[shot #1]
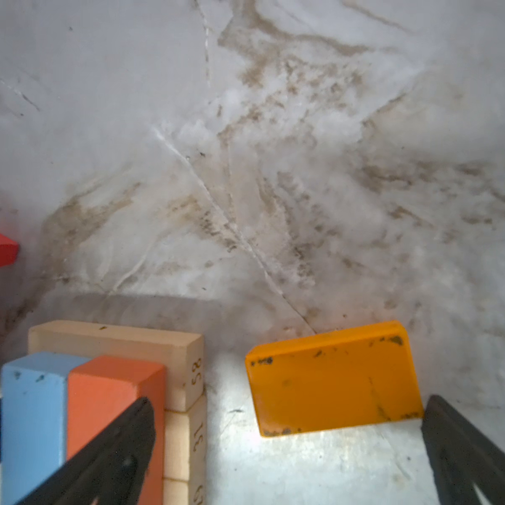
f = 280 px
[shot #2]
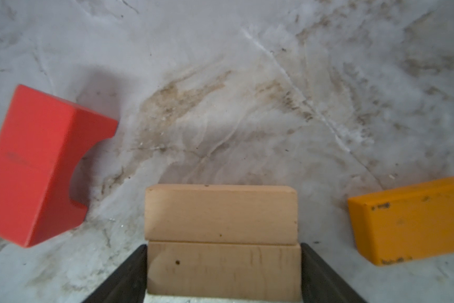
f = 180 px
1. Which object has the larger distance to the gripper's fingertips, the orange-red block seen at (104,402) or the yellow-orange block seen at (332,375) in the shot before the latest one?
the orange-red block
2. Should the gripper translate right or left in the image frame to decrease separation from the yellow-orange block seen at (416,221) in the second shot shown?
right
